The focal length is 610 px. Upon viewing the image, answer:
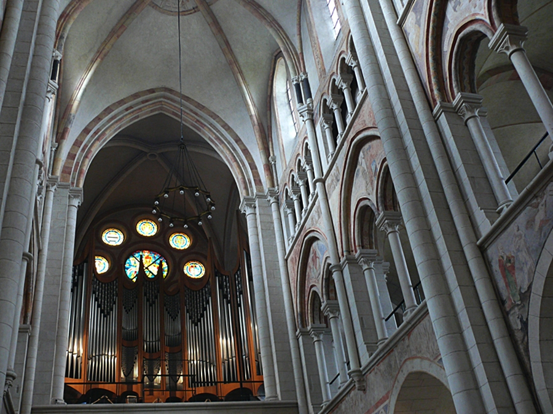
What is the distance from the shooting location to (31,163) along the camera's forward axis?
9.70 meters

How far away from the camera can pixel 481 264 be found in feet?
27.9

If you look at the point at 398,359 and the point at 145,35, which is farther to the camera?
the point at 145,35

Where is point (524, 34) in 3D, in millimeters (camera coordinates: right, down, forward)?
(3415, -2378, 8469)

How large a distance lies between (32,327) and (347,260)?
782 centimetres

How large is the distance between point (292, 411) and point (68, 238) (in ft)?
25.4

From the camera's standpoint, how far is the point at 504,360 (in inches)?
306

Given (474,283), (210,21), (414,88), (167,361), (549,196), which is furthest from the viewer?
(167,361)

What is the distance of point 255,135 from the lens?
1986cm

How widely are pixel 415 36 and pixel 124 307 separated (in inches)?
696

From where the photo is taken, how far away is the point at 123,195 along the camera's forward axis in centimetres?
2697

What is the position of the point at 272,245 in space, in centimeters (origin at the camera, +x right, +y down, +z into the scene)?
(-12, 114, 1836)

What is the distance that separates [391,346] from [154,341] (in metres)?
15.1

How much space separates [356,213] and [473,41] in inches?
174

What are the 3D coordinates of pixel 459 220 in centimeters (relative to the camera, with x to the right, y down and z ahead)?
(267, 20, 898)

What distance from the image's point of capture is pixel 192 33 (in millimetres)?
19422

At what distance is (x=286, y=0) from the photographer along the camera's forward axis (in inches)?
690

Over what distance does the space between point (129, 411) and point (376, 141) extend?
9.01 metres

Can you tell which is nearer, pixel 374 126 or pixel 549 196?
pixel 549 196

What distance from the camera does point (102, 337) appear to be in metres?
23.0

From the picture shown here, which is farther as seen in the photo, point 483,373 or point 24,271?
point 24,271

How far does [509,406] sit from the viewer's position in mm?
7543

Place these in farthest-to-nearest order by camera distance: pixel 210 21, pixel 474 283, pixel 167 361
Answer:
1. pixel 167 361
2. pixel 210 21
3. pixel 474 283
